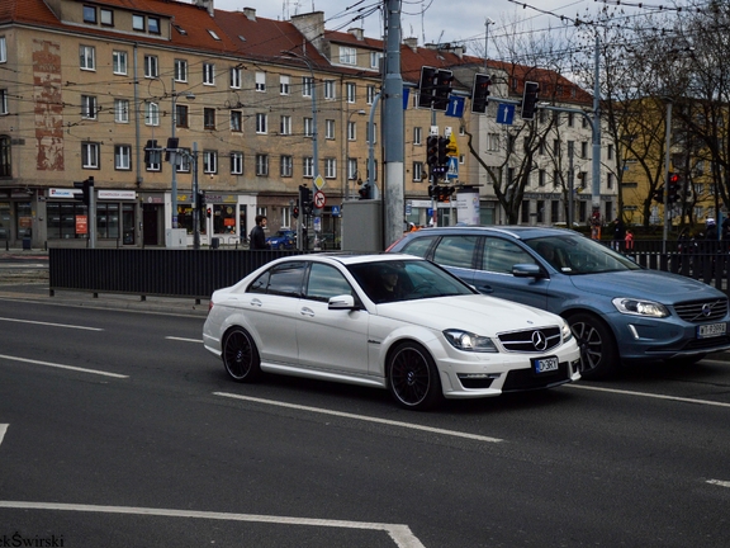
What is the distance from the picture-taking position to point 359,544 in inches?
206

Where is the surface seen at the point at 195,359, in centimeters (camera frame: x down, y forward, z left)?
(110, 1277, 217)

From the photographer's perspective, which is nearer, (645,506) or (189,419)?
(645,506)

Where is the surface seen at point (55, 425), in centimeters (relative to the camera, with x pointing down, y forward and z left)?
(130, 853, 266)

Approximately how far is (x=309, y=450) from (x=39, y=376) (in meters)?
5.17

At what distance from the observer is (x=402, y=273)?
10.1 meters

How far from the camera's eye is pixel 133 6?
62432 mm

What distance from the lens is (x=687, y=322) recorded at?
34.8 ft

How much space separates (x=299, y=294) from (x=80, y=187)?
22.5 meters

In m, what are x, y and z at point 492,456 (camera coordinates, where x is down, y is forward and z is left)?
(1.33, 7.27, -0.93)

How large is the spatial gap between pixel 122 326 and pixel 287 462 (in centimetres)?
1088

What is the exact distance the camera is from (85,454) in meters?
7.40

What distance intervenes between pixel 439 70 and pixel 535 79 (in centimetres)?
2537

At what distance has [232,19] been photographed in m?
72.0

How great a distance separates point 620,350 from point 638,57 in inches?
1228

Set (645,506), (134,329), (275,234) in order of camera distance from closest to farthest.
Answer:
(645,506) → (134,329) → (275,234)

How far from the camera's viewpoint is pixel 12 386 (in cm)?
1072

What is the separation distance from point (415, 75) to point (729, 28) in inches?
1730

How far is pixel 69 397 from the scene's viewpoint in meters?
9.95

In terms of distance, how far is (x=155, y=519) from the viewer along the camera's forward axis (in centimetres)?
574

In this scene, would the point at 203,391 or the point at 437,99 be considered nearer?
the point at 203,391

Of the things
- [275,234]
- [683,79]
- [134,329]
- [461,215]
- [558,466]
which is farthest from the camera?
[275,234]

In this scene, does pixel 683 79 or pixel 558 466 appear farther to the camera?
pixel 683 79
